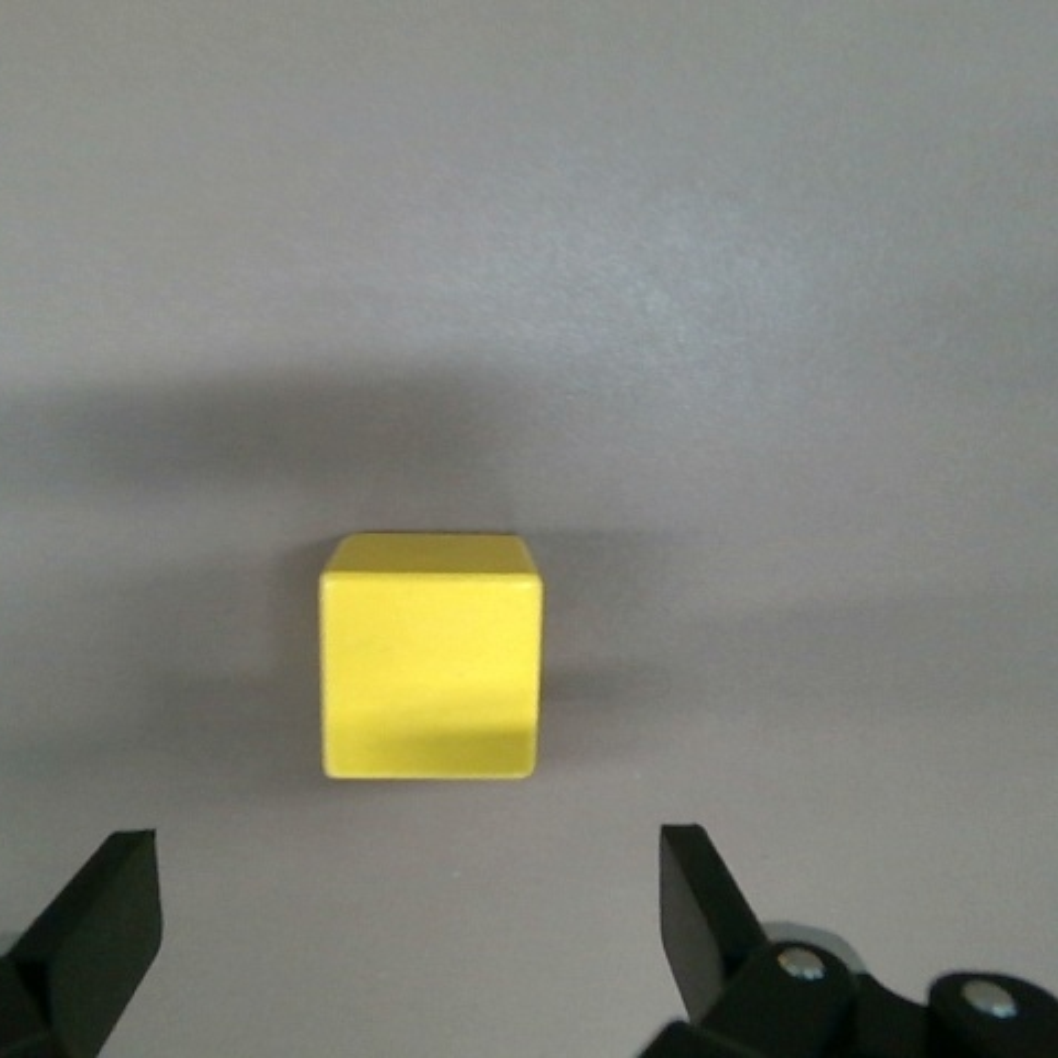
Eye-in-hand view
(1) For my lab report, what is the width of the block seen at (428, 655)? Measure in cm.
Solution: 5.0 centimetres
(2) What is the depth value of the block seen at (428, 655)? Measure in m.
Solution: 0.195 metres
